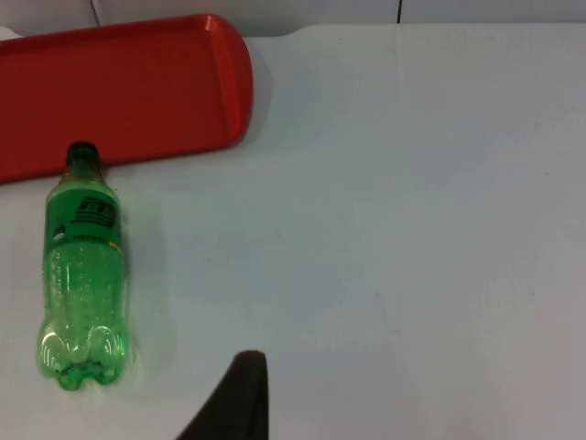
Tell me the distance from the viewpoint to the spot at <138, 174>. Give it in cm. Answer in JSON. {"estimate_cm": 56.5}
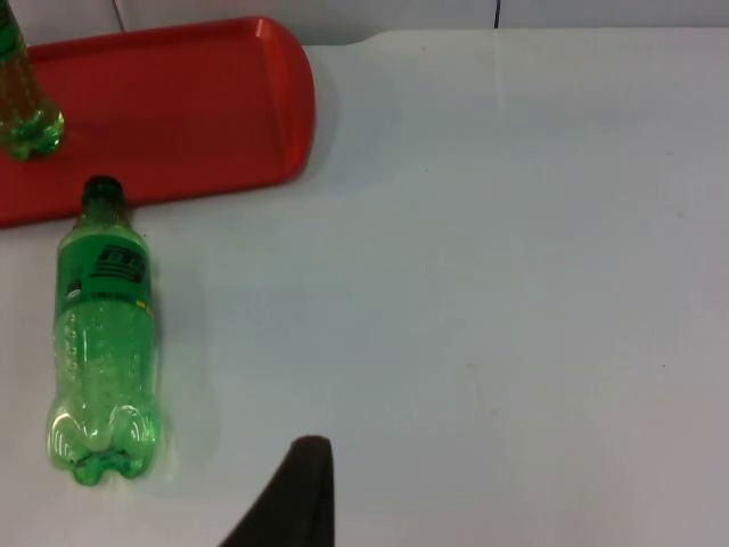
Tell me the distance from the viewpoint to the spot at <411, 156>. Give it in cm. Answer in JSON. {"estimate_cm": 60.2}
